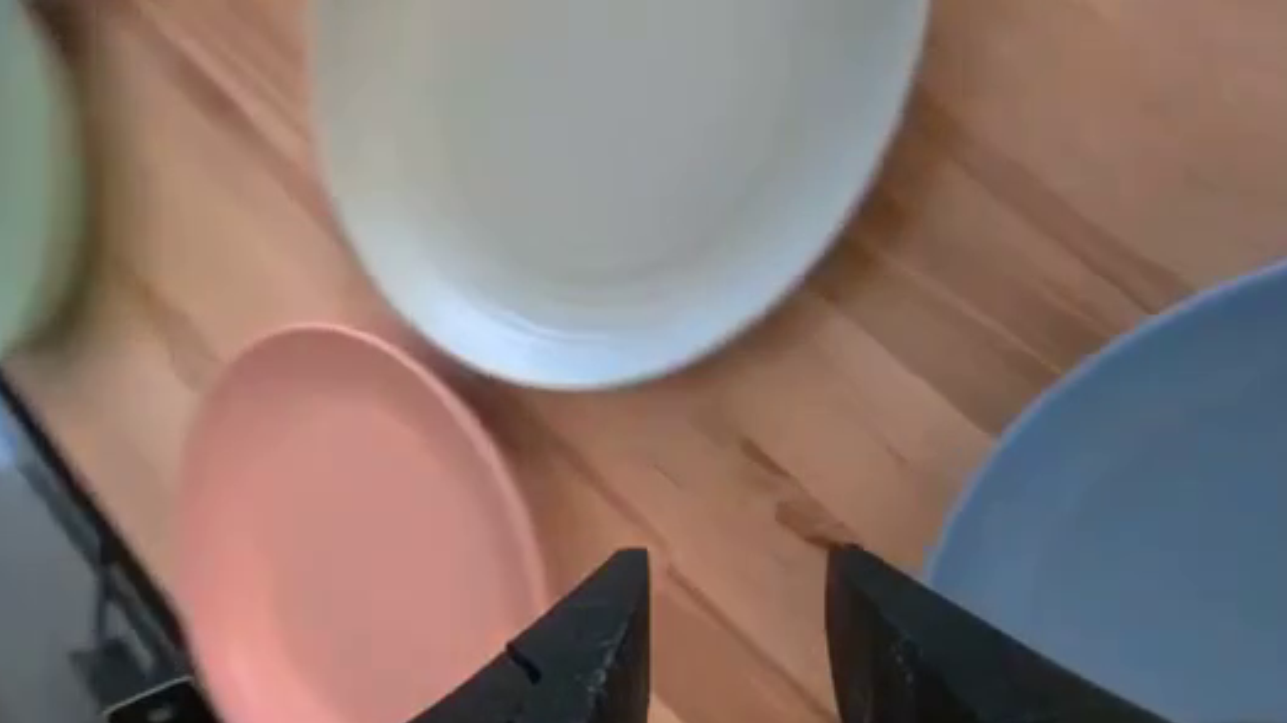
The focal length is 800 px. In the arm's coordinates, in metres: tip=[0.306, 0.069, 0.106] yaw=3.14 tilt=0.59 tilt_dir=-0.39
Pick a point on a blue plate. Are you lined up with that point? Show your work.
Blue plate: at (1192, 527)
Spot straight below the gripper: (939, 457)
Error right in the picture ≈ 0.057 m
Error up in the picture ≈ -0.011 m
Picture right, in the arm's axes = (cos(yaw), sin(yaw)) = (cos(3.14), sin(3.14)) = (-1.000, 0.002)
Picture up, in the arm's axes = (-sin(yaw), cos(yaw)) = (-0.002, -1.000)
Move = error right · picture right + error up · picture up = 0.057 · (-1.000, 0.002) + (-0.011) · (-0.002, -1.000) = (-0.057, 0.011) m
New position = tip + move = (0.306, 0.069) + (-0.057, 0.011) = (0.249, 0.080) m
Distance to move = √((-0.057)² + 0.011²) = 0.058 m
Lined up (within 0.02 m)? 0.058 ≥ 0.02, so no
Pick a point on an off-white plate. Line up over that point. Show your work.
Off-white plate: at (601, 156)
Spot straight below the gripper: (939, 457)
Error right in the picture ≈ -0.101 m
Error up in the picture ≈ 0.086 m
Picture right, in the arm's axes = (cos(yaw), sin(yaw)) = (cos(3.14), sin(3.14)) = (-1.000, 0.002)
Picture up, in the arm's axes = (-sin(yaw), cos(yaw)) = (-0.002, -1.000)
Move = error right · picture right + error up · picture up = -0.101 · (-1.000, 0.002) + 0.086 · (-0.002, -1.000) = (0.101, -0.086) m
New position = tip + move = (0.306, 0.069) + (0.101, -0.086) = (0.407, -0.017) m
Distance to move = √(0.101² + (-0.086)²) = 0.133 m
Lined up before moving (within 0.02 m)? 0.133 ≥ 0.02, so no
